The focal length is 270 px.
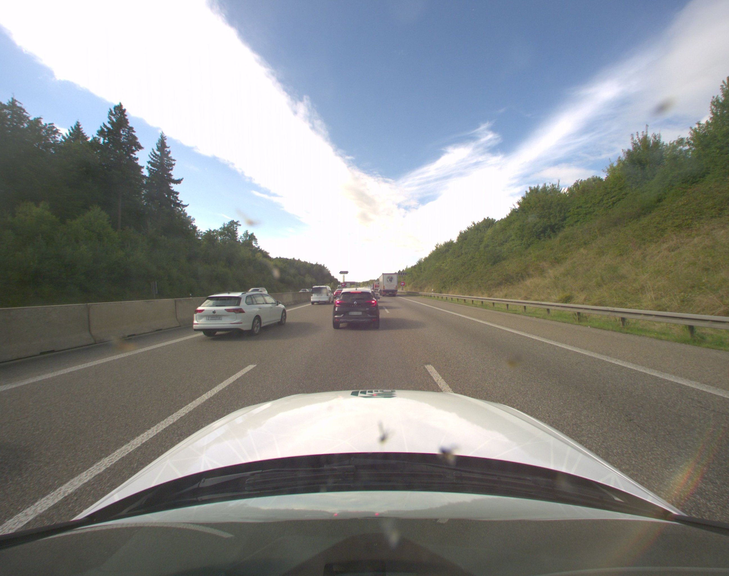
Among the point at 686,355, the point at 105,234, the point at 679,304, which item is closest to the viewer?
the point at 686,355

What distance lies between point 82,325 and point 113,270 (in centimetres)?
3225

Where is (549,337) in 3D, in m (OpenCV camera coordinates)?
(5.30, 1.48, 8.05)

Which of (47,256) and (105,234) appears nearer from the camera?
(47,256)

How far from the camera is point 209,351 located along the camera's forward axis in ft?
22.7

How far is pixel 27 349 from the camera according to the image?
643cm

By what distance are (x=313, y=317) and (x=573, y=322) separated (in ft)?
39.5

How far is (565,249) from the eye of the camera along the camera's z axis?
24675 mm

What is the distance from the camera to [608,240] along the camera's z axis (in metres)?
20.9

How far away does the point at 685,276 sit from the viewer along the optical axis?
40.0 feet

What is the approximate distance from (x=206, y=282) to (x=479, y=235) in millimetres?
52788

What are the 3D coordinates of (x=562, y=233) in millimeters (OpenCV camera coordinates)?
(22039, -6025, 31190)

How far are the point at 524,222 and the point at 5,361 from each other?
1789 inches

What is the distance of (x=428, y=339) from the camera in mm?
8106

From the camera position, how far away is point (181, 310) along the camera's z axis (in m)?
11.9

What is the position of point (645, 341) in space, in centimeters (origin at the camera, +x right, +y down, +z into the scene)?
(732, 144, 724)

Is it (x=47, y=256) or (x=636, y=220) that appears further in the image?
(x=47, y=256)

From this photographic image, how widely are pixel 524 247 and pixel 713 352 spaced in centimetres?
3144

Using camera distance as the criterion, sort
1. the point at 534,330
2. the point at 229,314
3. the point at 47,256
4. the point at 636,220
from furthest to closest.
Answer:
the point at 47,256, the point at 636,220, the point at 534,330, the point at 229,314

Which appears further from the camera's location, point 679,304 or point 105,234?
point 105,234

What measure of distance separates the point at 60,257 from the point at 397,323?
3546 cm

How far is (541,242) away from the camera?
2889 centimetres

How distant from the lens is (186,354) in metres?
6.51
